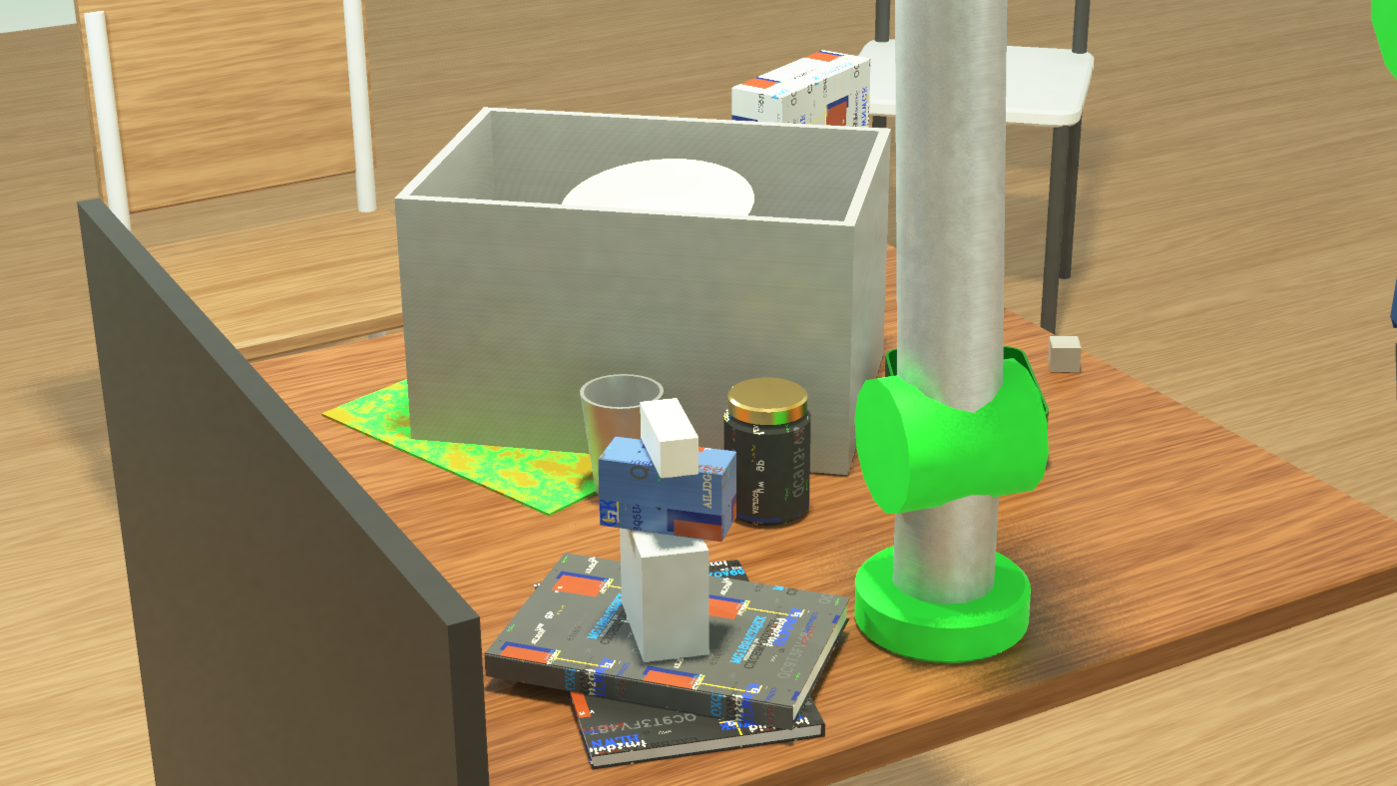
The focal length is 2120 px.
Compute the depth of the cube located at column 1064, row 354 in camera coordinates. Answer in metres. Leave out the unit.
1.95

Of the two, pixel column 1388, row 739 and the book located at column 728, row 682, which is closest to the camera?
book located at column 728, row 682

Checking: how far is pixel column 421, row 356 from my camera right now (metres)? Leave out the unit.
1.80

Find the depth of the box located at column 666, row 593. Answer in metres. Leave out the unit.
1.43

Along the viewing direction, how far away is pixel column 708, row 140 (metres)? Leave out the unit.
1.93

Pick the nearer of pixel column 1009, row 273 and pixel column 657, row 224.
pixel column 657, row 224

What's the z-distance of pixel column 1199, row 491 from the camera (metres)? Leave out the unit.
1.74

